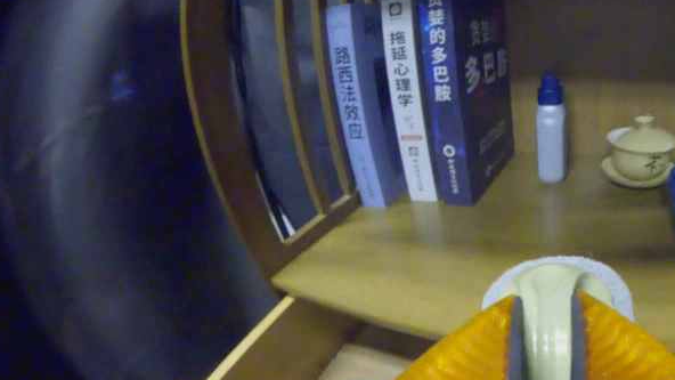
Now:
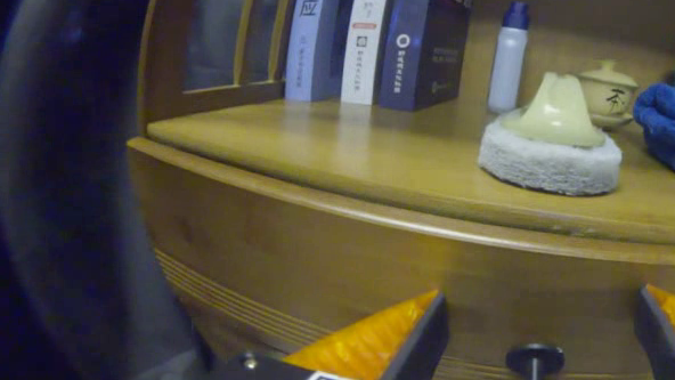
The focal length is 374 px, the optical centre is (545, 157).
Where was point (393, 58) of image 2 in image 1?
[445, 166]
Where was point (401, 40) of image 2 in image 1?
[448, 150]
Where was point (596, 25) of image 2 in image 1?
[634, 68]
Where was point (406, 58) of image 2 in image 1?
[456, 165]
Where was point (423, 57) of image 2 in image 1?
[471, 158]
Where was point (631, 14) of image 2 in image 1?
[667, 50]
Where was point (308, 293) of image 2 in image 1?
out of view
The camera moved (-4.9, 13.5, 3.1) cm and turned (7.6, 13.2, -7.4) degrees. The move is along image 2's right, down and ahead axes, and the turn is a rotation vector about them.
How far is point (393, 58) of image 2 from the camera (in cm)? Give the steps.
Match in image 1: (445, 166)
Lens distortion: too large to triangulate
Depth by eye ≈ 30.0 cm
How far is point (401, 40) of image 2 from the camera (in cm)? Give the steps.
Match in image 1: (448, 150)
Lens distortion: too large to triangulate
Depth by eye ≈ 29.6 cm
